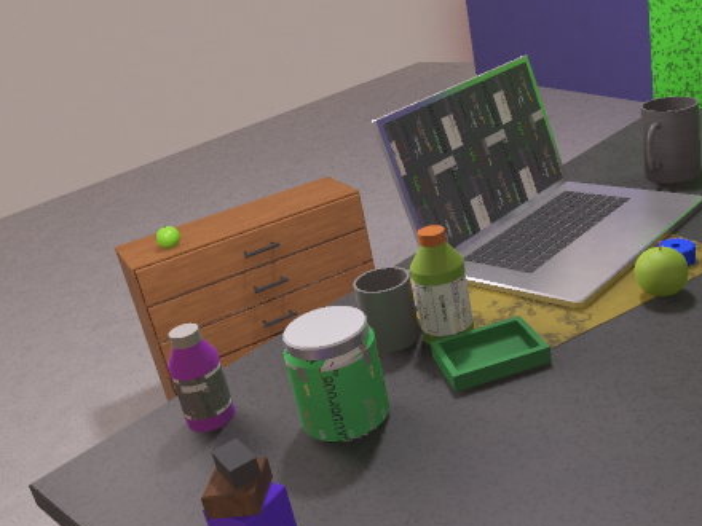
What's the camera's distance to the block at pixel <240, 498>? Use centimetres. Answer: about 58.8 cm
What's the camera's distance to the tray at pixel <490, 353>? Use centimetres. Answer: about 86.5 cm
What's the camera's distance to the laptop at pixel <517, 192>? Use centimetres. Answer: about 118.9 cm
What's the camera's distance to the spot at <407, 341>? Use centimetres. Answer: about 91.8 cm
What's the camera's distance to the spot at <674, 161>? Use centimetres. Answer: about 119.4 cm
